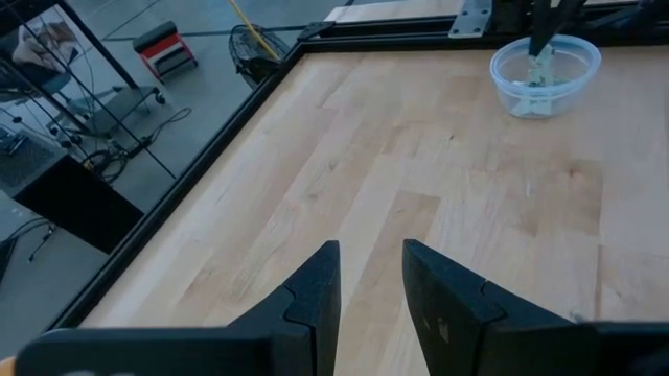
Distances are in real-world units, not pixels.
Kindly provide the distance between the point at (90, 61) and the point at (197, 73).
1012 millimeters
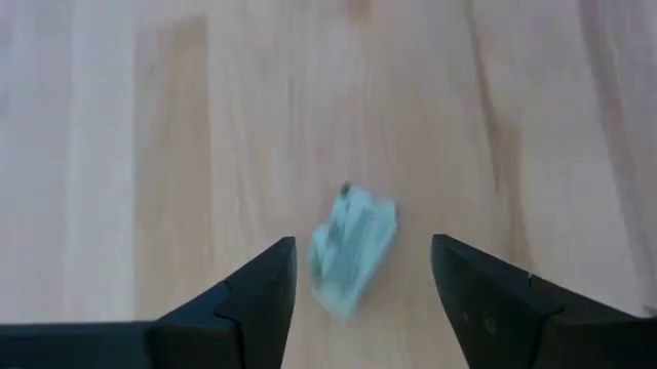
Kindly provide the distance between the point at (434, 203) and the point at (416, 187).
11 millimeters
